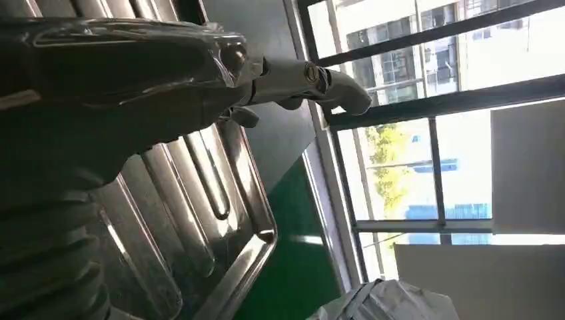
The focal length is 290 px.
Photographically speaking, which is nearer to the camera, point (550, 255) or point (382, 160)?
point (550, 255)

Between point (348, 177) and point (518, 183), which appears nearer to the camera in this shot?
point (518, 183)

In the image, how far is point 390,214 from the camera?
2.172 m

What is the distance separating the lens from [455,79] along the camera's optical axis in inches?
65.90

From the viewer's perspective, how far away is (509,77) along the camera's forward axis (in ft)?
5.068

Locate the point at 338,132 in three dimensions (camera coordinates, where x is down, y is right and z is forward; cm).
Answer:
(-21.6, 38.3, 211.3)

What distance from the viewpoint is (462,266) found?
161.7cm

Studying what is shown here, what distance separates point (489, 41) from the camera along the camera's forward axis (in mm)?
1544

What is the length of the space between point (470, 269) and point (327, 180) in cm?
102.2

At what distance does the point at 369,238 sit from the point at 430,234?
44.0cm

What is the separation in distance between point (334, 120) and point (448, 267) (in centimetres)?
115.7

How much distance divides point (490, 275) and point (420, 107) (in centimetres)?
102.9

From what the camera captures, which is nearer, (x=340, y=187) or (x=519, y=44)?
(x=519, y=44)

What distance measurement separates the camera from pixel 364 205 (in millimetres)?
2226

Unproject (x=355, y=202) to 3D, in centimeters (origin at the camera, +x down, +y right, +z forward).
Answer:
(32.0, 53.6, 223.8)

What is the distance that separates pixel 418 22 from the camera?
1653mm

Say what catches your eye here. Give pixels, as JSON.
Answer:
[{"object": "ribbed tray", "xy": [227, 221]}]

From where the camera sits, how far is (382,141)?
2.023 meters
